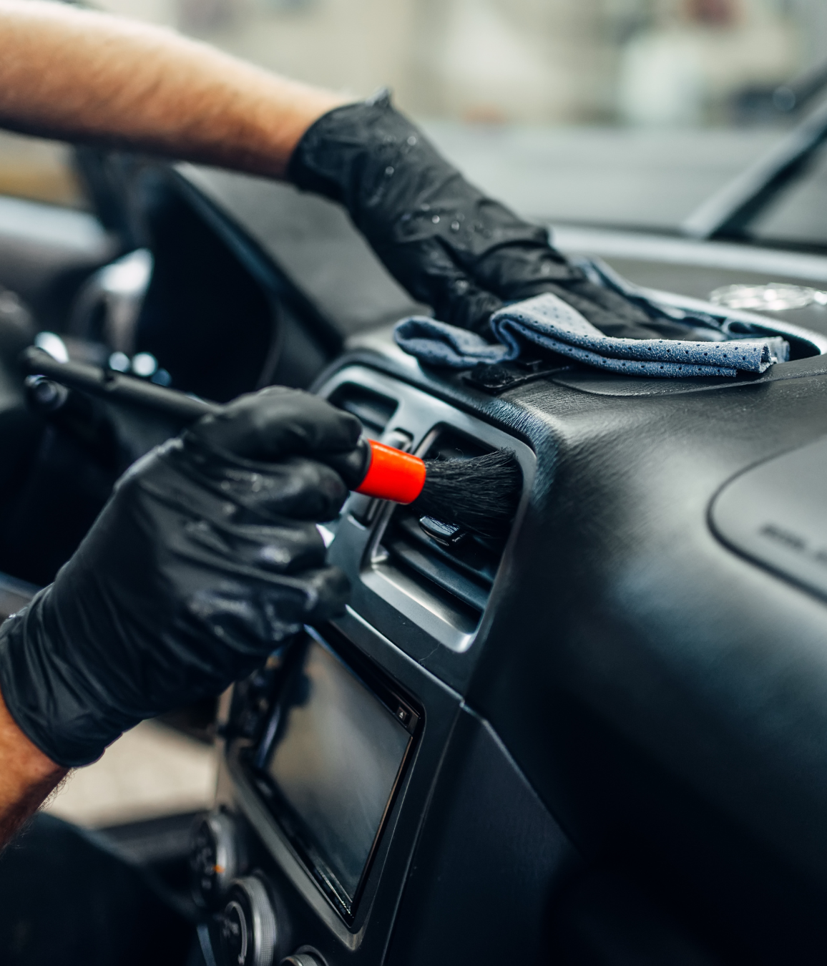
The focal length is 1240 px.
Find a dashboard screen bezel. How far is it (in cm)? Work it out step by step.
Location: (282, 806)
Edge pixels: (334, 908), (349, 645)
Size in the image = sqrt((349 - 334)^2 + (908 - 645)^2) = 263 px
True size ≈ 11.7 cm
Depth = focal length * true size / size in the image = 1240 * 11.7 / 263 = 55.2 cm
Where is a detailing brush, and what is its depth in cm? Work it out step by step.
Location: (360, 468)
Edge pixels: (24, 367), (515, 506)
Size in the image = sqrt((515 - 24)^2 + (506 - 367)^2) = 510 px
True size ≈ 20.4 cm
Depth = focal length * true size / size in the image = 1240 * 20.4 / 510 = 49.6 cm
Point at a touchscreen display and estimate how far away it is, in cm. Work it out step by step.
Location: (335, 764)
Edge pixels: (325, 646), (349, 911)
Size in the image = sqrt((349 - 325)^2 + (911 - 646)^2) = 266 px
True size ≈ 11.9 cm
Depth = focal length * true size / size in the image = 1240 * 11.9 / 266 = 55.5 cm
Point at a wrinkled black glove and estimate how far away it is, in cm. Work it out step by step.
Location: (443, 224)
Edge pixels: (305, 134), (681, 334)
Size in the image = sqrt((681 - 305)^2 + (334 - 134)^2) = 426 px
True size ≈ 22.3 cm
Depth = focal length * true size / size in the image = 1240 * 22.3 / 426 = 64.9 cm
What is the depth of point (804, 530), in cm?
44.1
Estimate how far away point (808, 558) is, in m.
0.436
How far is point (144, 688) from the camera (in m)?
0.467
